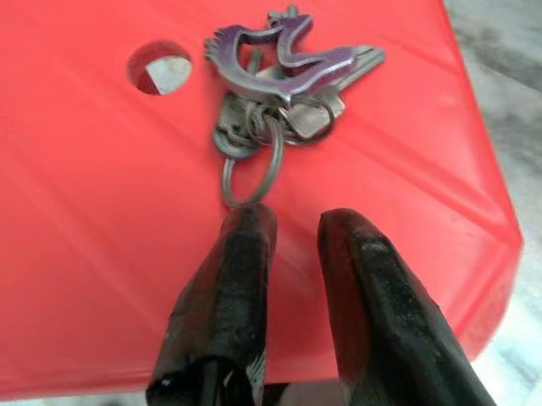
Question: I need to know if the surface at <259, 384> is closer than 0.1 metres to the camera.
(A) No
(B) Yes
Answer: (B) Yes

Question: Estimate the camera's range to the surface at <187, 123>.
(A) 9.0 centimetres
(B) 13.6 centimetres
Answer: (B) 13.6 centimetres

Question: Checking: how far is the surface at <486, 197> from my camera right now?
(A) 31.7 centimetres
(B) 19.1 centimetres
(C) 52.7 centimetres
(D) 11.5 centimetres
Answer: (D) 11.5 centimetres

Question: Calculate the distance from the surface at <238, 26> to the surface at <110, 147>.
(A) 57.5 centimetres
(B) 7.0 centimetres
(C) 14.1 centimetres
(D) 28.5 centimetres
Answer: (B) 7.0 centimetres

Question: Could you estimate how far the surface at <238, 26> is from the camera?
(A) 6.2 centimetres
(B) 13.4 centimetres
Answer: (B) 13.4 centimetres

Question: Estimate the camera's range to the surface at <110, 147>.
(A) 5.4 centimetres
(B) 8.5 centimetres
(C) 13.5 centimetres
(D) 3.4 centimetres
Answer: (C) 13.5 centimetres

